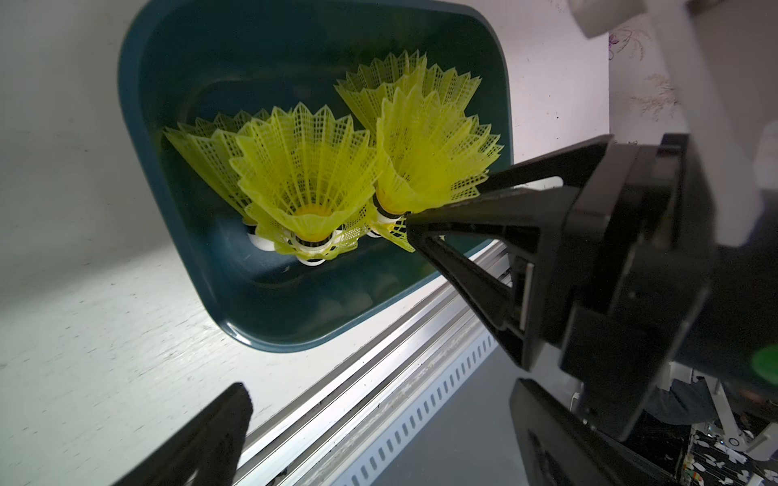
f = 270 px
Prompt: remaining fingertip advance to the dark teal storage box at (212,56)?
Options: 0.221 m | 0.109 m | 0.448 m
Response: 0.109 m

Prompt: How much approach distance remains between the fingertips and the shuttlecock at (306,167)?
Options: 0.082 m | 0.044 m
Response: 0.082 m

Prompt: lateral offset of the dark teal storage box from the end effector's fingertips.
Options: 0.092 m left | 0.092 m right
Response: 0.092 m left

Prompt: Gripper pointing at the shuttlecock at (306,167) with under 0.05 m of offset from its axis?
Options: Yes | No
Response: No

Prompt: Based on the wrist camera, what up or down move of the end effector aligns it with the dark teal storage box?
Options: 0.104 m down | 0.104 m up
Response: 0.104 m up

